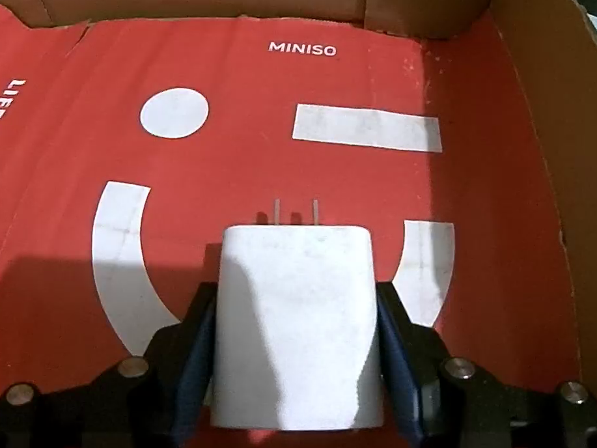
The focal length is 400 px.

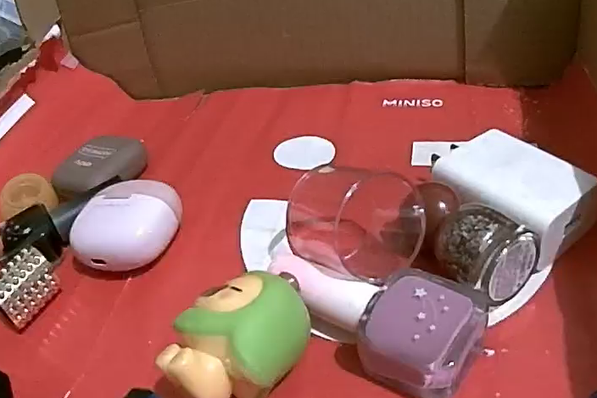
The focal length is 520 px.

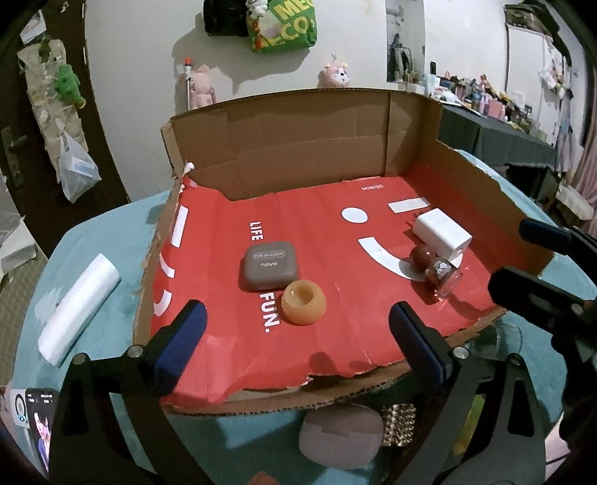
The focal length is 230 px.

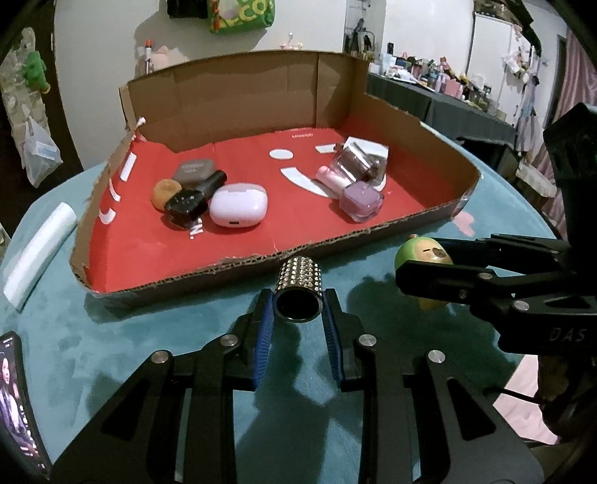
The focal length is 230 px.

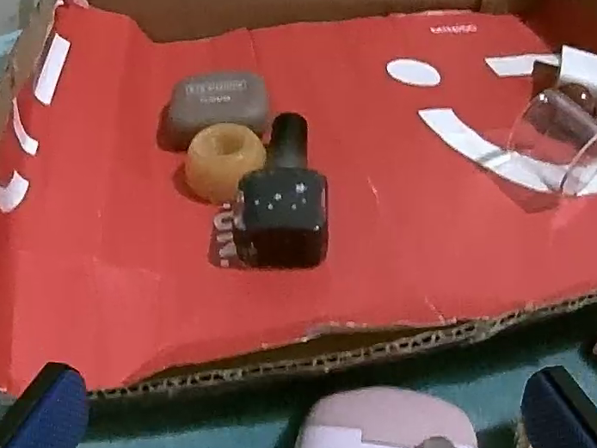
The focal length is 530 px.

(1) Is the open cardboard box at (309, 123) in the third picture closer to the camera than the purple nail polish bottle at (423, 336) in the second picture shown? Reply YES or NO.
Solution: NO
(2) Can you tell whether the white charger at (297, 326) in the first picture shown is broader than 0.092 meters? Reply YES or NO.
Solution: NO
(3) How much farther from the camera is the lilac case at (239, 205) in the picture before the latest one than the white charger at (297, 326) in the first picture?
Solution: 0.089 meters
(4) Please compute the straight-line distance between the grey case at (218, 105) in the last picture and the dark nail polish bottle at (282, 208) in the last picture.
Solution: Approximately 0.081 meters
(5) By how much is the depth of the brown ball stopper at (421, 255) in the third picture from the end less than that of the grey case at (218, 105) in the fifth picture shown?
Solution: 0.053 meters
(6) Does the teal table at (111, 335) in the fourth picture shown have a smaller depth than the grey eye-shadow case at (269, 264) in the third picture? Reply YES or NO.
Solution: YES
